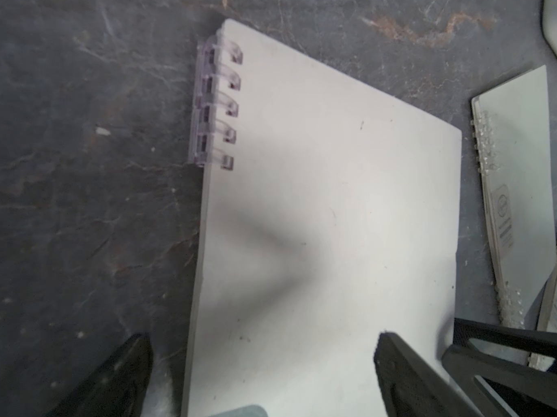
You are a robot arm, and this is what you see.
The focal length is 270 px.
Question: Give the distance from the end effector fingertips to the labelled notebook near (511,108). [cm] A rough figure will do. Format: JSON
Answer: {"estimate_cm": 30}

